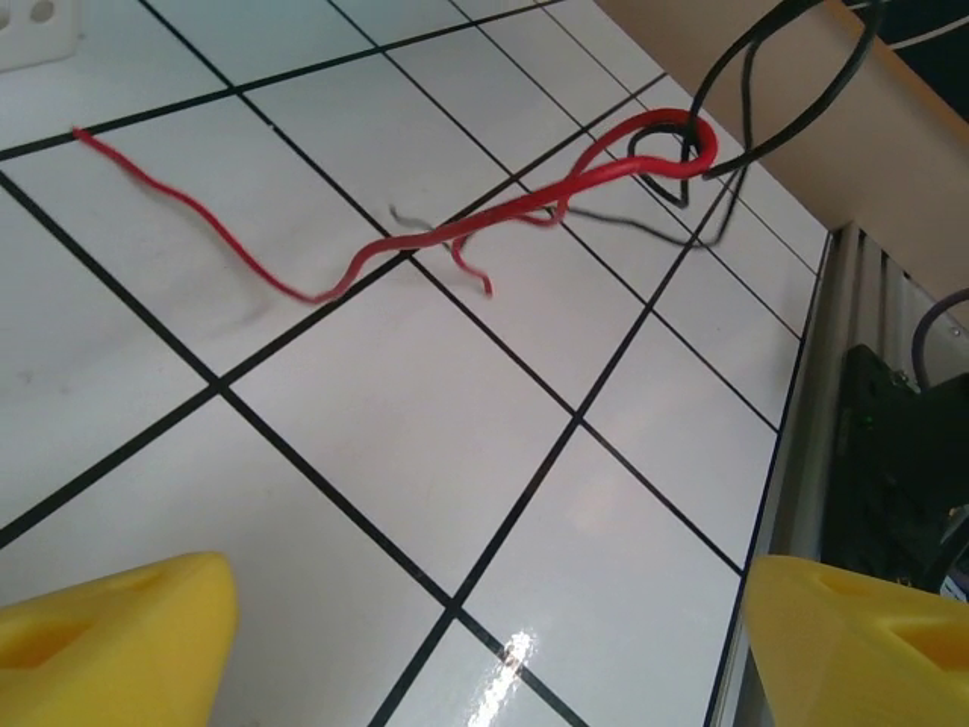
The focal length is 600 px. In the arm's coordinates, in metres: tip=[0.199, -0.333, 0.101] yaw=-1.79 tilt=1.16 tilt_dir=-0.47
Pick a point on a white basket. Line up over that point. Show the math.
White basket: pixel (38, 29)
Going straight down, the gripper lands at: (318, 673)
Error right in the picture ≈ -0.132 m
Error up in the picture ≈ 0.178 m
Picture right, in the arm's axes = (cos(yaw), sin(yaw)) = (cos(-1.79), sin(-1.79)) = (-0.217, -0.976)
Picture up, in the arm's axes = (-sin(yaw), cos(yaw)) = (0.976, -0.217)
Move = error right · picture right + error up · picture up = -0.132 · (-0.217, -0.976) + 0.178 · (0.976, -0.217) = (0.202, 0.090) m
Goal = tip + move = (0.199, -0.333) + (0.202, 0.090) = (0.401, -0.243) m
Distance to move = √(0.202² + 0.090²) = 0.221 m
Lined up before moving (within 0.02 m)? 0.221 ≥ 0.02, so no
